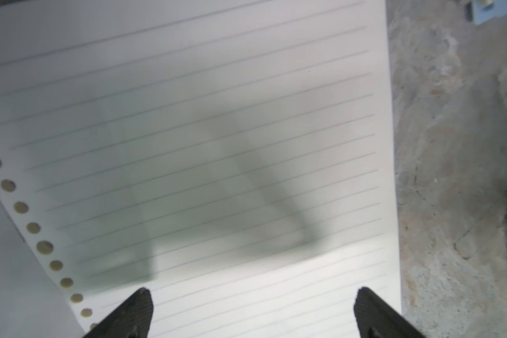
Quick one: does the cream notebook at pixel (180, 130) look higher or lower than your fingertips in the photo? higher
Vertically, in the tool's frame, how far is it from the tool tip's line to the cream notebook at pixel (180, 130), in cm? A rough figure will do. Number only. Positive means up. 6
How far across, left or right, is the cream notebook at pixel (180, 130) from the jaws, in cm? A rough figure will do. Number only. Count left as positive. 3
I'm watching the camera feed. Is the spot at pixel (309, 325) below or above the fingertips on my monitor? below
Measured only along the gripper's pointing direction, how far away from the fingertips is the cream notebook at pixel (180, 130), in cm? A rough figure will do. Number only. 3
